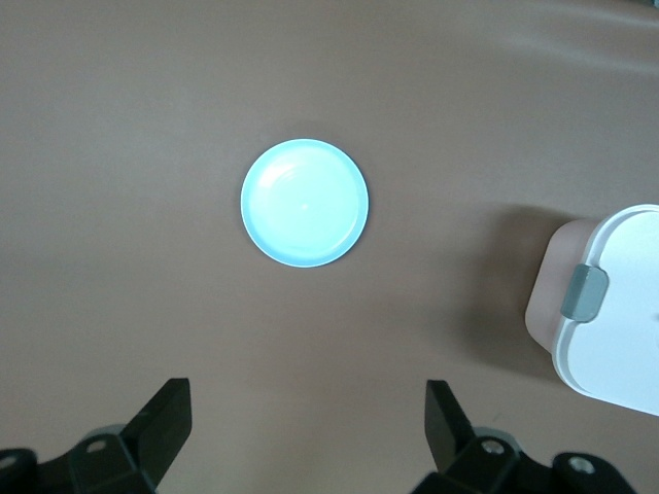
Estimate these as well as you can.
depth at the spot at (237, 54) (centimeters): 57.1
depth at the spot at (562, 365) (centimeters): 47.4
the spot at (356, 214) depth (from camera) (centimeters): 58.9
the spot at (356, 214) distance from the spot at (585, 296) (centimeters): 30.7
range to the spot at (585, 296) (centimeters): 45.4
